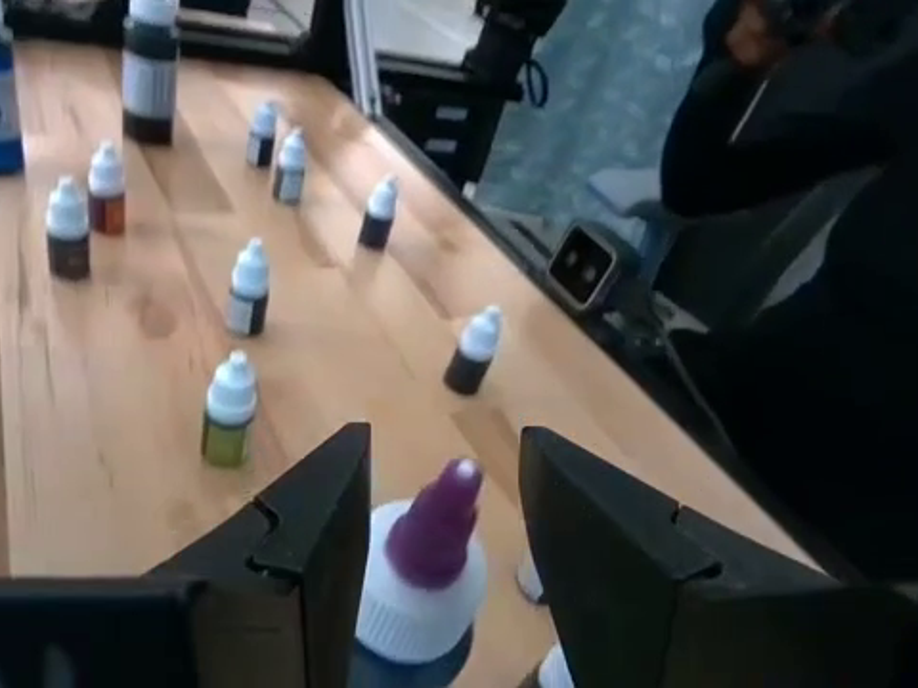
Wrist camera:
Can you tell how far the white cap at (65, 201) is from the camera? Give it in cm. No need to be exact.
28 centimeters
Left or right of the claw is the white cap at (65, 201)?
Left
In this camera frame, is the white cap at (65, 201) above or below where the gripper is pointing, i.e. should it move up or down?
Up
